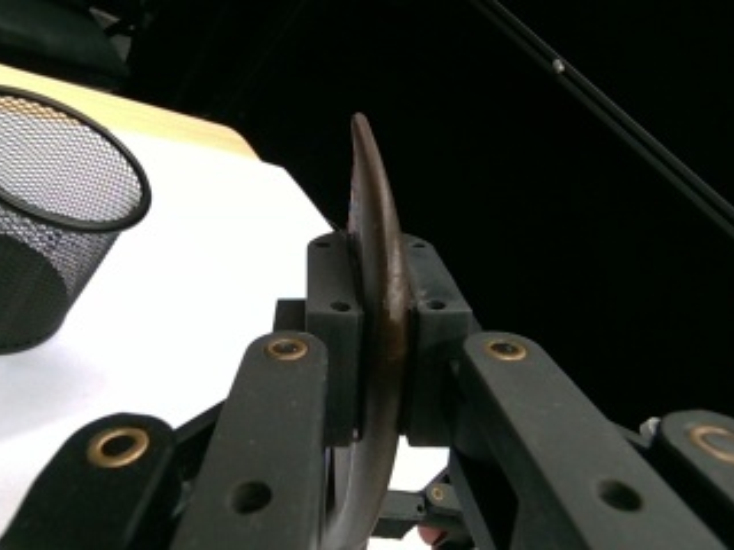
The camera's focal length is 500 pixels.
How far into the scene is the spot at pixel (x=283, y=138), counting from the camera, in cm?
145.7 cm
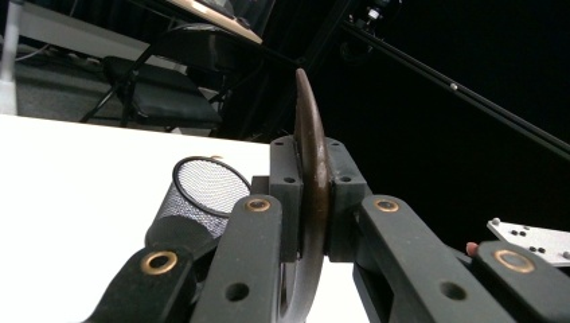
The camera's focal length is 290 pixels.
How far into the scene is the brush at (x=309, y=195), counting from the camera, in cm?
8.5 cm
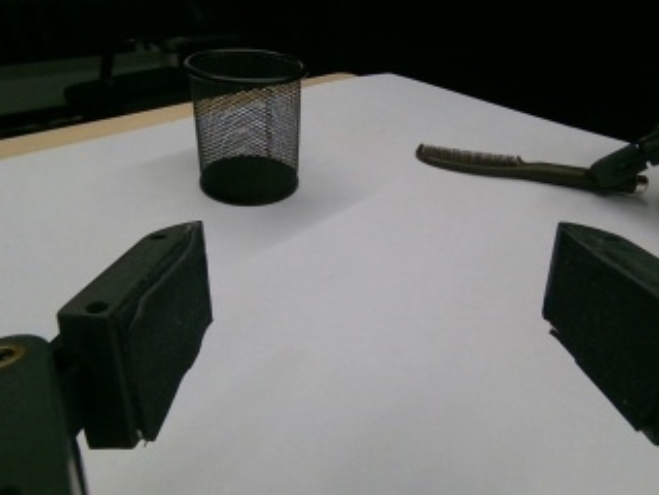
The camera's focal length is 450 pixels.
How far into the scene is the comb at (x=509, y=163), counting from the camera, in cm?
43.3 cm
